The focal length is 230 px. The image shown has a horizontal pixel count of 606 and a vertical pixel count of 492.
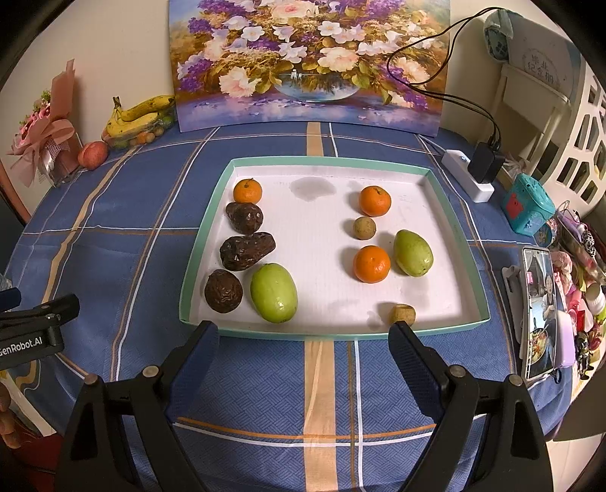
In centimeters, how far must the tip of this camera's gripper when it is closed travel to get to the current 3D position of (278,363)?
7.5

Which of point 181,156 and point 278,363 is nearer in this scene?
point 278,363

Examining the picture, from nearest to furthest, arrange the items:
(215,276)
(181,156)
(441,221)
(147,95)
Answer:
(215,276), (441,221), (181,156), (147,95)

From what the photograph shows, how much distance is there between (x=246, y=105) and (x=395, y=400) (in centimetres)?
52.9

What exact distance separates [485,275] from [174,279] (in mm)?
370

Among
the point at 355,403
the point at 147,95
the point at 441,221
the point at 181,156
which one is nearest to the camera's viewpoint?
the point at 355,403

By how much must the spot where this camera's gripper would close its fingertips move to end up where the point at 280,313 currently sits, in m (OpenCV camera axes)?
(-0.018, 0.006, 0.049)

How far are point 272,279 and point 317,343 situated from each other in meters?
0.069

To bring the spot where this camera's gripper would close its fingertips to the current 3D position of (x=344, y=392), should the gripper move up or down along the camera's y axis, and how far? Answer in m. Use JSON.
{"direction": "down", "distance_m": 0.072}

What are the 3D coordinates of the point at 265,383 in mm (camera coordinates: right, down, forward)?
(-30, 102, 171)

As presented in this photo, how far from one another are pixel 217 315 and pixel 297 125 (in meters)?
0.385

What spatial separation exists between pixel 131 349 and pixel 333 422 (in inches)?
8.00

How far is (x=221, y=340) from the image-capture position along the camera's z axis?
190 mm

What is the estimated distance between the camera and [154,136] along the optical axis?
0.403 metres

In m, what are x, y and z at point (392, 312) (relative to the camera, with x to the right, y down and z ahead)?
(0.080, 0.046, 0.192)

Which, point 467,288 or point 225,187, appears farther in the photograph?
point 225,187

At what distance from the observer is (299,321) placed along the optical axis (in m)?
0.201

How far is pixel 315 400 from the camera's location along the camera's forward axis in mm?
163

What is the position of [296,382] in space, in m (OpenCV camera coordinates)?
(-0.005, 0.101, 0.172)

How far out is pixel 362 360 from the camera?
18.2 centimetres

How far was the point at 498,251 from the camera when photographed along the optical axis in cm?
24.4

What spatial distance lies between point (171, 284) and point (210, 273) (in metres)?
0.048

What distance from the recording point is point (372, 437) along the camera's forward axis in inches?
5.55

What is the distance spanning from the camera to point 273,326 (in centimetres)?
19.8

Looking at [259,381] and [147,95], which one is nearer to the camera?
[259,381]

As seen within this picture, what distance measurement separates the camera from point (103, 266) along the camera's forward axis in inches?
9.01

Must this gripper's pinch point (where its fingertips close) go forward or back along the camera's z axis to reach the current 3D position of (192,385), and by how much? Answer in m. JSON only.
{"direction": "back", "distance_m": 0.056}
